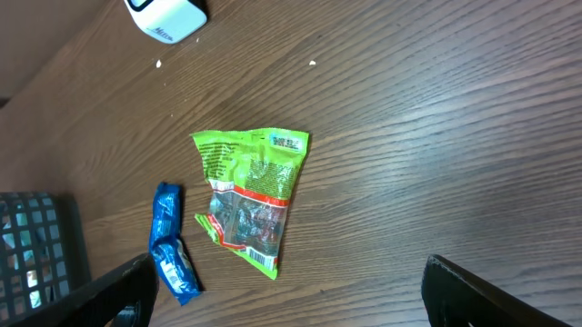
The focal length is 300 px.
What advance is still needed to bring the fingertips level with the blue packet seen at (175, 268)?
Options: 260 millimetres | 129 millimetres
260 millimetres
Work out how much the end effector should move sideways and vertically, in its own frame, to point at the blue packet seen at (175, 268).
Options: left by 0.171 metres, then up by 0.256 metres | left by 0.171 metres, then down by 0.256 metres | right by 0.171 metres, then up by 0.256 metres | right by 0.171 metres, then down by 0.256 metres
left by 0.171 metres, then down by 0.256 metres
